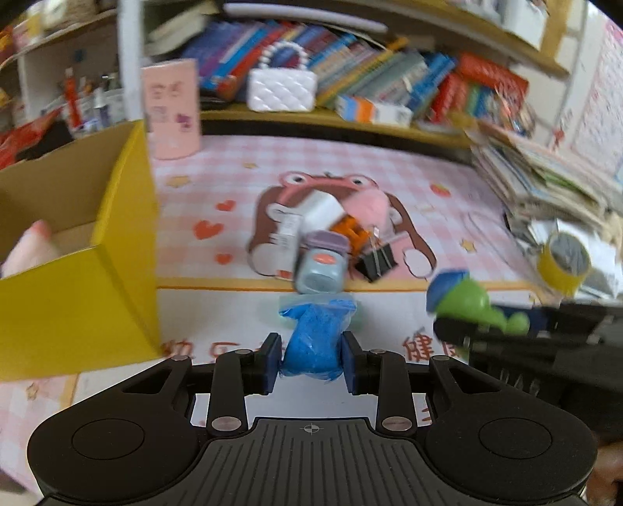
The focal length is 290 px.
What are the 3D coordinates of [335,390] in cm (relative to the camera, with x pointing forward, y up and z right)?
(19.8, -8.9, 1.6)

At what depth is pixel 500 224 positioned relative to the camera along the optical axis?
39.5 cm

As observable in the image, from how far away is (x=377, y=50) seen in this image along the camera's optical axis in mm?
454

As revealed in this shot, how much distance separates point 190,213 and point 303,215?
14.4cm

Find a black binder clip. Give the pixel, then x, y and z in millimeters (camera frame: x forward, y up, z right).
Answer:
[376,261], at (273, 6, 60)

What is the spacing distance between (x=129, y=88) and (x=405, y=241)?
1.828ft

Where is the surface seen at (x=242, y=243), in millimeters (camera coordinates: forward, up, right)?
(292, 25, -73)

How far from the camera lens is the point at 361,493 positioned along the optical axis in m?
0.040

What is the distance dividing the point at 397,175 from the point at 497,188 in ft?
0.700

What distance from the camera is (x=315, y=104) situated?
1.720ft

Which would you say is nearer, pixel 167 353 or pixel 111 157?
pixel 167 353

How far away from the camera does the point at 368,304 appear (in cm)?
25.7

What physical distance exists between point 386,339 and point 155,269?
8.78 inches

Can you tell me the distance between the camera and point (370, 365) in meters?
0.105

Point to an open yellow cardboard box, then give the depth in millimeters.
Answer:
(117,241), 142 millimeters

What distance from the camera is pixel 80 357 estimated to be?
15.6 cm

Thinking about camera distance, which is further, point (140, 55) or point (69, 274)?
point (140, 55)

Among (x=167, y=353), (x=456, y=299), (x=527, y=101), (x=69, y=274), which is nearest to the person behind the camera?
(x=69, y=274)

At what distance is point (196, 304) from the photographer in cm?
23.4
